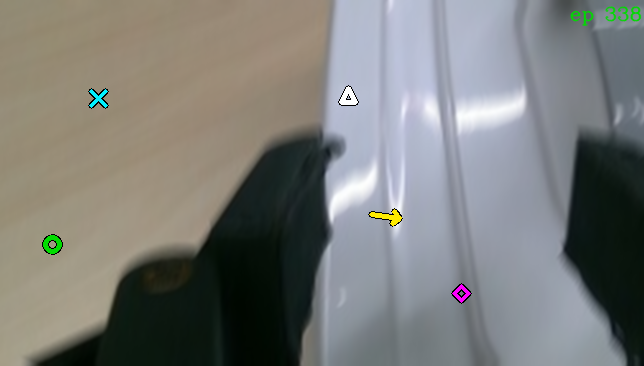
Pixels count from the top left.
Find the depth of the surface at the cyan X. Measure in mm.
about 346mm

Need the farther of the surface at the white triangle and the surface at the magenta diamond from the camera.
the surface at the white triangle

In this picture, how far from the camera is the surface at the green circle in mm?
about 296mm

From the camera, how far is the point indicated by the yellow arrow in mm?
about 146mm

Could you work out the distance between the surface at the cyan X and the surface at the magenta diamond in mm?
about 278mm

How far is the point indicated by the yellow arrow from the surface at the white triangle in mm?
about 40mm

